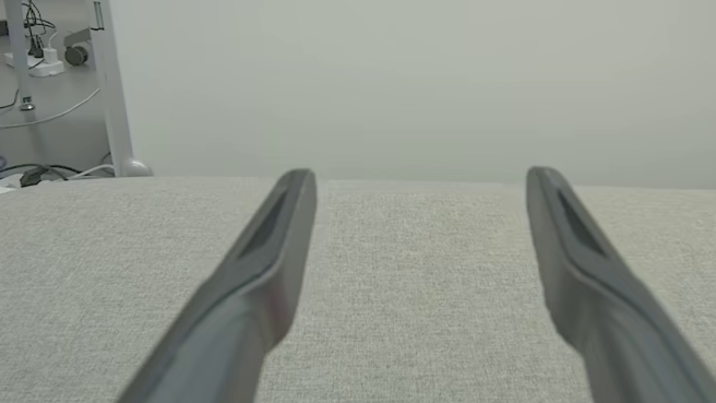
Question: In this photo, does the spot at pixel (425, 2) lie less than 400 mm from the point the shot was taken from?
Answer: no

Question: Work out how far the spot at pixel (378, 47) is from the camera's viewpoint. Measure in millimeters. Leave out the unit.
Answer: 655

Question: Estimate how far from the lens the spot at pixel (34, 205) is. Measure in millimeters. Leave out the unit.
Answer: 455

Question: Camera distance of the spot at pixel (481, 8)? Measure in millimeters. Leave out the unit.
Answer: 622

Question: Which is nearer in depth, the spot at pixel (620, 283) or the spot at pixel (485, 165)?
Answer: spot at pixel (620, 283)

